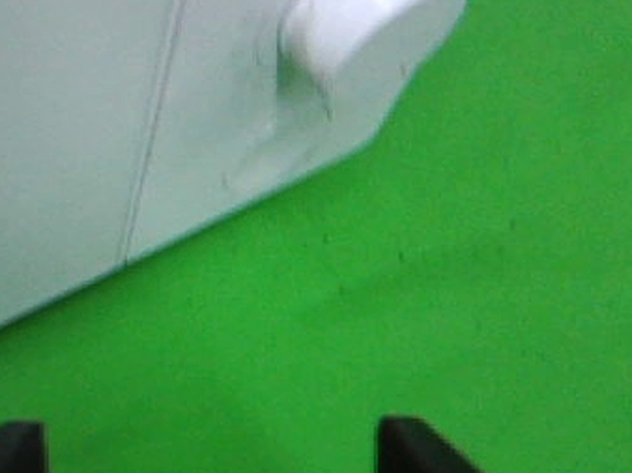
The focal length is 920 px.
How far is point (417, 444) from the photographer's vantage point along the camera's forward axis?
0.110 metres

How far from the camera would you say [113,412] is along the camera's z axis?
0.247 meters

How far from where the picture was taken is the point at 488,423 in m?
0.274

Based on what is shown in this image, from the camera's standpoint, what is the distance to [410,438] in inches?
4.41

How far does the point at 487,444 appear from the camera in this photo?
271 mm

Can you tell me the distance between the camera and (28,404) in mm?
242

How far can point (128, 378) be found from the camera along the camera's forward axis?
253 mm

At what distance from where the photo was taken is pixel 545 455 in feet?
0.899
